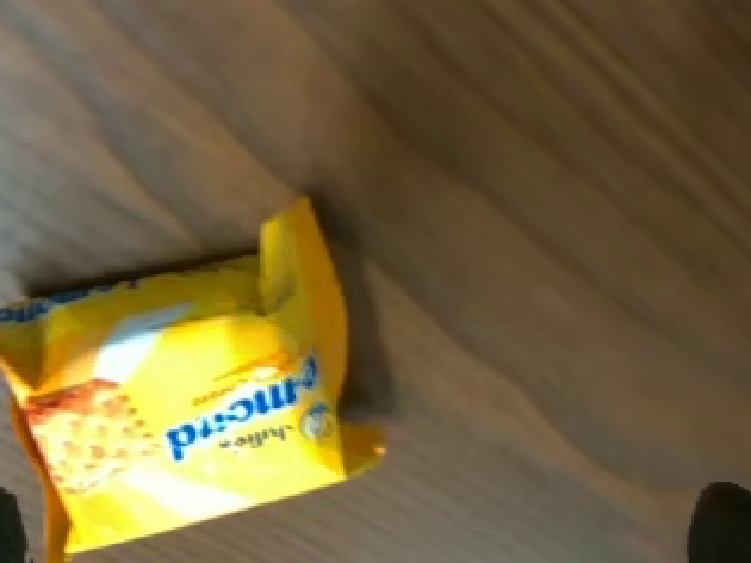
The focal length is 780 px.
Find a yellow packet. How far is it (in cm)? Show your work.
Location: (175, 370)
Endpoints: (25, 446), (346, 331)
Size in pixels = √((346 − 25)² + (446 − 331)²) = 341 px
Real size ≈ 6.7 cm
Depth = focal length × real size ÷ size in pixels = 780 × 6.7 ÷ 341 = 15.3 cm
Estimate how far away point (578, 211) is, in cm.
17.5
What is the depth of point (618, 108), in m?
0.168
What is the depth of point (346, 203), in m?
0.165
